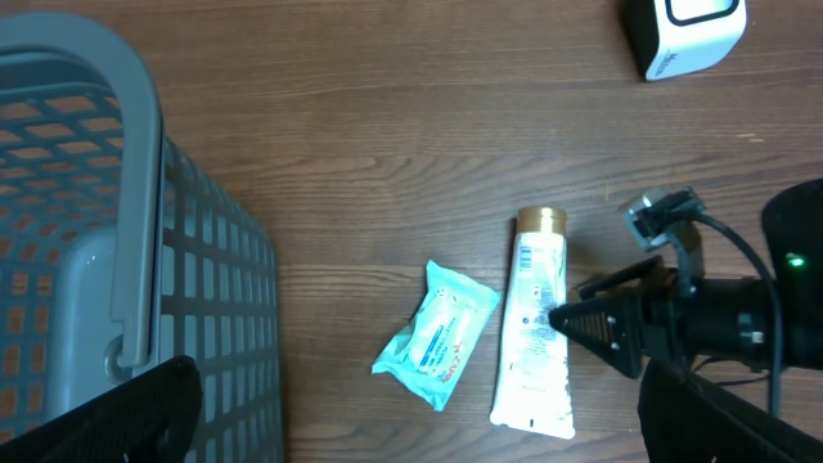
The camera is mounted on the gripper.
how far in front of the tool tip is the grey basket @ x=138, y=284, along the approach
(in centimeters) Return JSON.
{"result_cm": 7.1}
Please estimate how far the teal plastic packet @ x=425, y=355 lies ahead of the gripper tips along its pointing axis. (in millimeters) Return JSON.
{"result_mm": 235}
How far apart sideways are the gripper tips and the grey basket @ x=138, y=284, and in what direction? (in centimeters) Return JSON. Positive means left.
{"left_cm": 11.1}
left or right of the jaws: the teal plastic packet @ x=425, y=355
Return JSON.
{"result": "right"}
